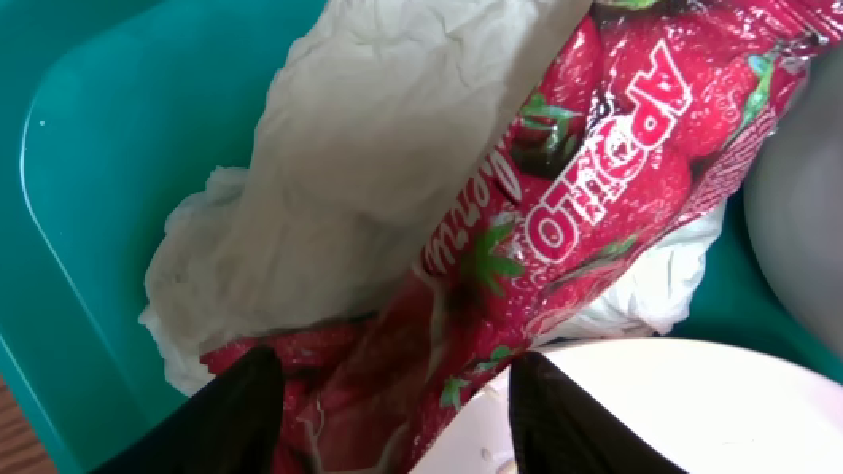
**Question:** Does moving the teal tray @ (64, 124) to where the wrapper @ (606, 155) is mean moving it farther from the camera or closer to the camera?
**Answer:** Closer.

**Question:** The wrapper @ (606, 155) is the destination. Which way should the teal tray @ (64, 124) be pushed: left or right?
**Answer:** Right.

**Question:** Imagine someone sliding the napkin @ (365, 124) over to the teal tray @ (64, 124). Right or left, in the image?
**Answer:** Left.

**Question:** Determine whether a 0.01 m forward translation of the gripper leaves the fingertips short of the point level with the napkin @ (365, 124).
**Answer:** Yep.

